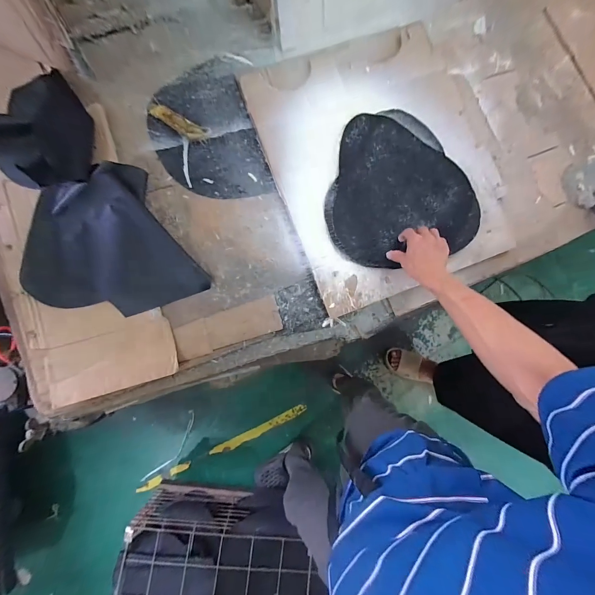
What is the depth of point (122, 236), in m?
0.544
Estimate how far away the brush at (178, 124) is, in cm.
62.8
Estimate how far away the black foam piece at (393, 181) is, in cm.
66.9
